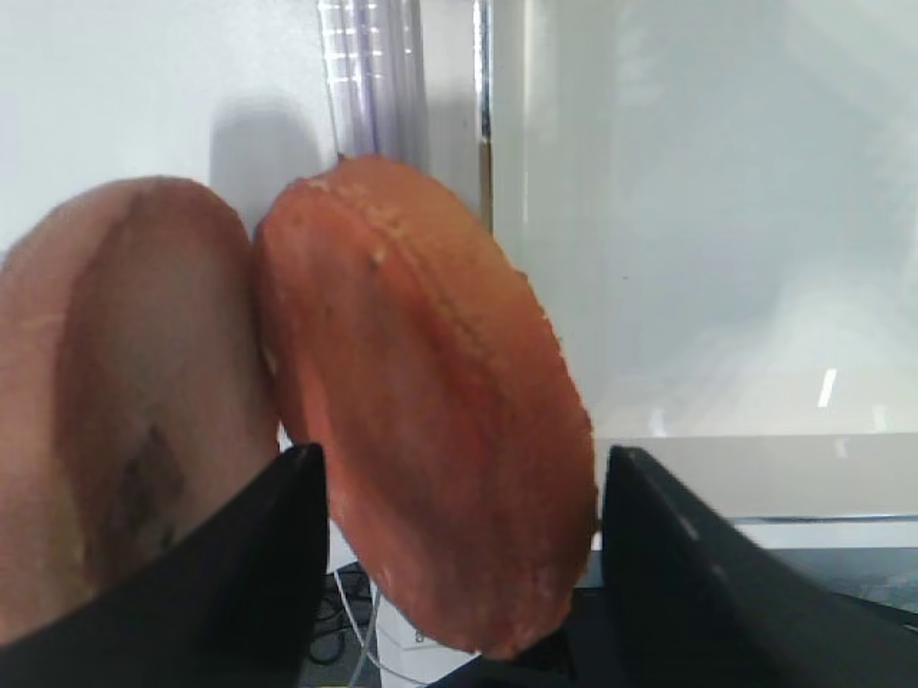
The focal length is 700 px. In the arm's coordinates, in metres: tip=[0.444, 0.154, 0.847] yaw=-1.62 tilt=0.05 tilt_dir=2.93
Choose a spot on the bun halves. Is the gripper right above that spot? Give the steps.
Bun halves: pixel (416, 429)
Going straight down, the gripper lands at: (466, 473)
Gap right in the image ≈ -0.009 m
Gap up in the image ≈ 0.011 m
Image right, in the arm's axes = (cos(yaw), sin(yaw)) = (cos(-1.62), sin(-1.62)) = (-0.049, -0.999)
Image up, in the arm's axes = (-sin(yaw), cos(yaw)) = (0.999, -0.049)
Move = gap right × image right + gap up × image up = -0.009 × (-0.049, -0.999) + 0.011 × (0.999, -0.049) = (0.011, 0.008) m
Goal = tip + move = (0.444, 0.154) + (0.011, 0.008) = (0.455, 0.162) m
Distance to move = √(0.011² + 0.008²) = 0.014 m
Lined up (within 0.02 m)? 0.014 < 0.02, so yes
